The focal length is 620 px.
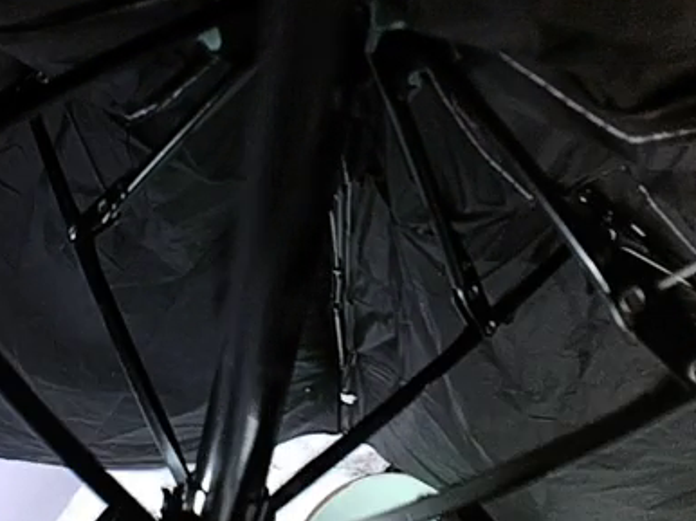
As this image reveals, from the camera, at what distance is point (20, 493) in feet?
2.160

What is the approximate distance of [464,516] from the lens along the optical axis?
88mm

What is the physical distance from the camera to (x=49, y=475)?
0.701 metres

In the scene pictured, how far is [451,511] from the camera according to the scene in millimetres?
91

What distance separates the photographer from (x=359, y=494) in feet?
1.484
